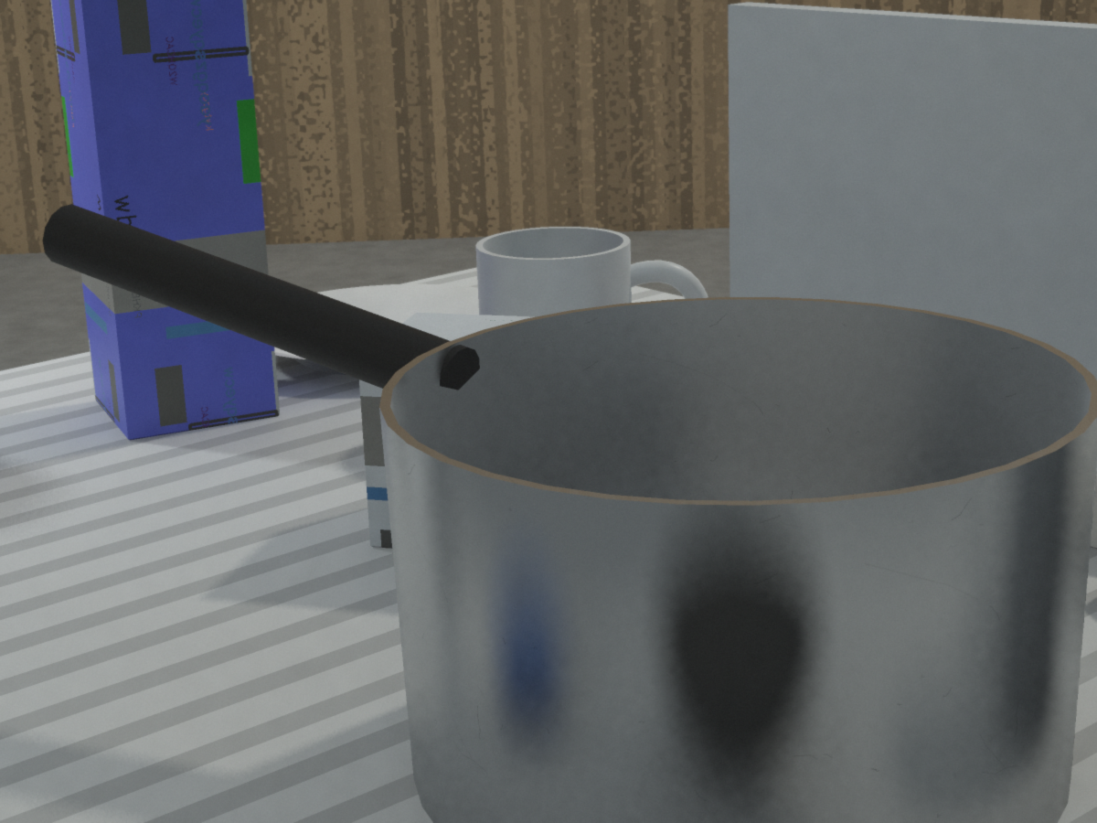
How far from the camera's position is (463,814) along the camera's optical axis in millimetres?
509

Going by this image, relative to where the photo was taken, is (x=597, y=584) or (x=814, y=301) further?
(x=814, y=301)

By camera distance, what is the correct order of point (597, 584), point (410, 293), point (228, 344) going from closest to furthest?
point (597, 584), point (228, 344), point (410, 293)

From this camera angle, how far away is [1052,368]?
0.550m

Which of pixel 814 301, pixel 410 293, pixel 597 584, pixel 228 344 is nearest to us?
pixel 597 584

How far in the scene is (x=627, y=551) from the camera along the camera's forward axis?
44.6 centimetres

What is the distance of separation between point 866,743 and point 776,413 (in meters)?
0.190

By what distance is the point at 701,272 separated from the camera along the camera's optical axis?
12.568 ft

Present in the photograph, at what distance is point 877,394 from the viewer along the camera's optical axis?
615 millimetres

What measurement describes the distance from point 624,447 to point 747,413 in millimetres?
43

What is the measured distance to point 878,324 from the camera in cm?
60.9

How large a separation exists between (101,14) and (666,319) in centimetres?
33.9

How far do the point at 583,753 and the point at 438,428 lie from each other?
0.462ft

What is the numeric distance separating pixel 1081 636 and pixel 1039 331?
26.94 inches

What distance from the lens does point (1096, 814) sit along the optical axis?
522 mm

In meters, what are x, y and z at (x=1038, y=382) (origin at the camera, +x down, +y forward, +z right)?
(-0.009, 0.559, 0.146)

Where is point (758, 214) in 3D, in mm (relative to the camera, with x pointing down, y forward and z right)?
(-139, 1332, 148)

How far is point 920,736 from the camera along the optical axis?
46.4cm

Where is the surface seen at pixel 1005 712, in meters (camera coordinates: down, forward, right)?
(0.076, 0.477, 0.116)

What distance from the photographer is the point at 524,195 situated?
13.833ft

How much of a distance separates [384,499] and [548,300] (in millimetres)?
141

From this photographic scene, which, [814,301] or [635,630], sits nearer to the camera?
[635,630]

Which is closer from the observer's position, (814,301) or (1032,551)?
(1032,551)
